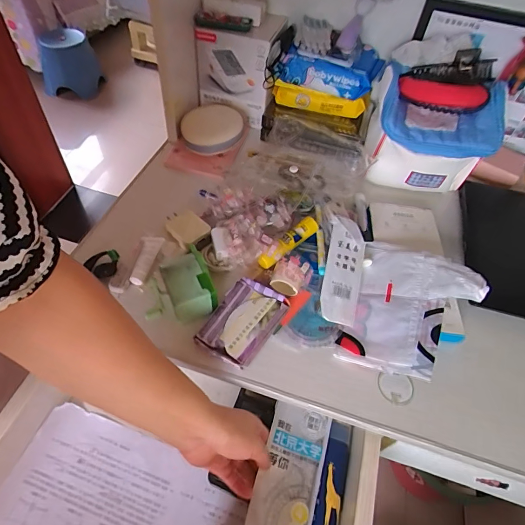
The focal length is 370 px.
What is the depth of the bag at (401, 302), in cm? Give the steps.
Edges: (365, 253), (489, 291)
True size ≈ 15.9 cm
Apparent size = sqrt((489 - 365)^2 + (291 - 253)^2) = 130 px
Distance = focal length * true size / apparent size = 370 * 15.9 / 130 = 45.3 cm
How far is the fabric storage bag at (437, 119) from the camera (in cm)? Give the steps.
Edges: (370, 120), (501, 146)
True size ≈ 21.7 cm
Apparent size = sqrt((501 - 370)^2 + (146 - 120)^2) = 134 px
Distance = focal length * true size / apparent size = 370 * 21.7 / 134 = 59.9 cm
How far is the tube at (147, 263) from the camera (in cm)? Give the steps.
Edges: (155, 236), (131, 284)
True size ≈ 7.1 cm
Apparent size = sqrt((155 - 131)^2 + (284 - 236)^2) = 54 px
Distance = focal length * true size / apparent size = 370 * 7.1 / 54 = 48.6 cm
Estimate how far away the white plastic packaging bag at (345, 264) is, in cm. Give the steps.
Edges: (349, 219), (336, 323)
True size ≈ 13.7 cm
Apparent size = sqrt((349 - 336)^2 + (323 - 219)^2) = 105 px
Distance = focal length * true size / apparent size = 370 * 13.7 / 105 = 48.3 cm
